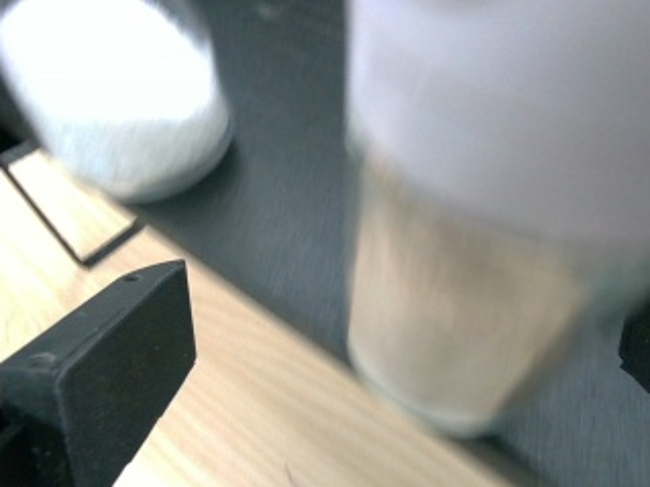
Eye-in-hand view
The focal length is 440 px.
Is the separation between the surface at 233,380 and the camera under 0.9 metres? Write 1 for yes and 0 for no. 1
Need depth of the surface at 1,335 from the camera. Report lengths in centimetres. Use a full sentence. In camera coordinates, the surface at 1,335 has a depth of 41 centimetres.
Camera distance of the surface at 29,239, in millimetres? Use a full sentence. The camera is separated from the surface at 29,239 by 477 millimetres.
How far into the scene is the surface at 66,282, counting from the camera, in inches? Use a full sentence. The range from the camera to the surface at 66,282 is 17 inches.
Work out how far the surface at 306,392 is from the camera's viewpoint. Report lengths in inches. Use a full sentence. From where the picture was taken, the surface at 306,392 is about 15 inches away.
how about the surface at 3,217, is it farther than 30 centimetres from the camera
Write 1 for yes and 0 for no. 1
